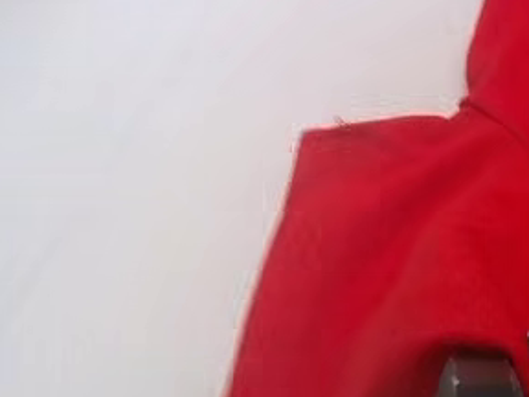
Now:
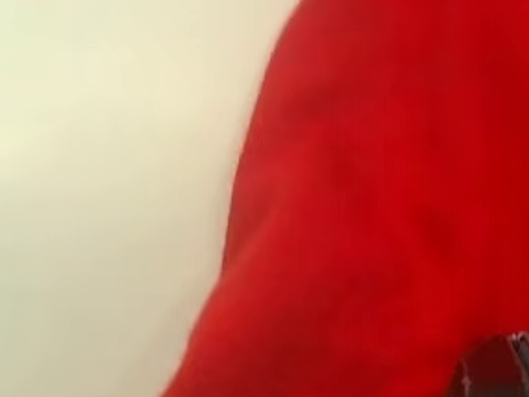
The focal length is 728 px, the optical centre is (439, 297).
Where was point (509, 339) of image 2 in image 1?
moved
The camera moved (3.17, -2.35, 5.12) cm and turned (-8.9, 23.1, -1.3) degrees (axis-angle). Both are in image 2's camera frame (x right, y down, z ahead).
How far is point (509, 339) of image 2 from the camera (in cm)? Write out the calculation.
Same point in image 1: it moved, so can't triangulate
Depth by eye ≈ 7.7 cm
